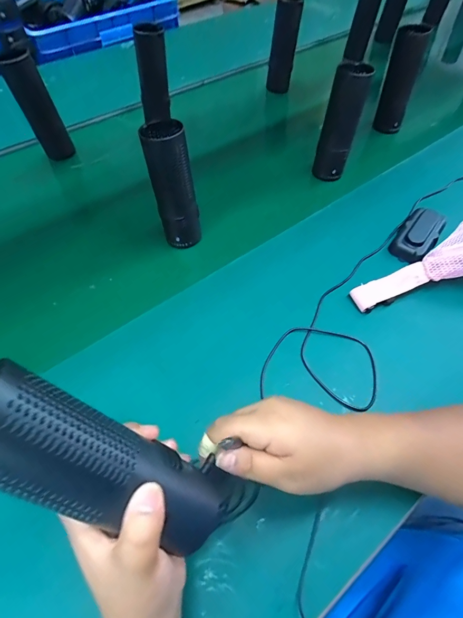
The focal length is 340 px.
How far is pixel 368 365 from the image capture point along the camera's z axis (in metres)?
0.406

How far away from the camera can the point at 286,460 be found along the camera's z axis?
0.806ft

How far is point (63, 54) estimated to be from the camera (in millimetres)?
952

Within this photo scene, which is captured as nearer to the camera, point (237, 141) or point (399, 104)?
point (399, 104)

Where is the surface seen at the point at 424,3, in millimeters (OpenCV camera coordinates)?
(585, -927, 1045)

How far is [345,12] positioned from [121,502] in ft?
4.343

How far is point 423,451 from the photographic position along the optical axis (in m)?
0.273

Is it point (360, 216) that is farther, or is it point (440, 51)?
point (440, 51)

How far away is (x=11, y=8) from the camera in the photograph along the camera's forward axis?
815mm

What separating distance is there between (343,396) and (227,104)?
2.530ft

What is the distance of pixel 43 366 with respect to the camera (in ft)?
2.740

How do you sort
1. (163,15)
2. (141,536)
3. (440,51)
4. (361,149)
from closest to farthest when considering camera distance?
1. (141,536)
2. (361,149)
3. (163,15)
4. (440,51)

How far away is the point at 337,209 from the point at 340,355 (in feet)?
0.908

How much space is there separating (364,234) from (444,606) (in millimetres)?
481

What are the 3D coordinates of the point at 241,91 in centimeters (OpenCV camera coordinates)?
(2.3, -52.0, 82.2)

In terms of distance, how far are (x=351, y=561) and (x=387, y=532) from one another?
3.9cm

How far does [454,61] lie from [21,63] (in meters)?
1.463

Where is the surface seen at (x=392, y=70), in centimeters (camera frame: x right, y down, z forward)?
(29.1, -43.0, 62.2)

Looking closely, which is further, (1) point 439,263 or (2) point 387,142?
(2) point 387,142

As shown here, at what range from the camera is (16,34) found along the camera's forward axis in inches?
33.52

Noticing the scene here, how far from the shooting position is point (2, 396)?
6.24 inches

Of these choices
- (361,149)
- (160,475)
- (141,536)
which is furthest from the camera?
(361,149)

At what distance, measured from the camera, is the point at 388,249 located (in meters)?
0.502
